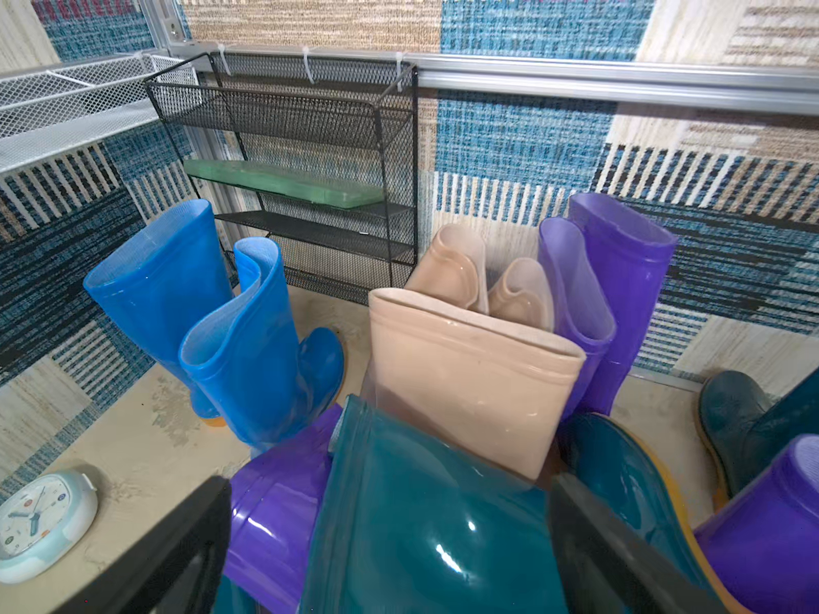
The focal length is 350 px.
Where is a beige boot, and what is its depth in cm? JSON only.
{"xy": [475, 376], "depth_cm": 25.6}
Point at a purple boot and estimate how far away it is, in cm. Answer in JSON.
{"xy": [793, 544], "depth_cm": 19.5}
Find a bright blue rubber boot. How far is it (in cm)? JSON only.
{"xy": [267, 378], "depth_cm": 36.1}
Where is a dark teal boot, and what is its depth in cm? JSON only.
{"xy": [738, 418], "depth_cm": 43.2}
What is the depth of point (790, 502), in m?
0.191
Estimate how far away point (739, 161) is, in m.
0.394
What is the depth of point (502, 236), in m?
0.557
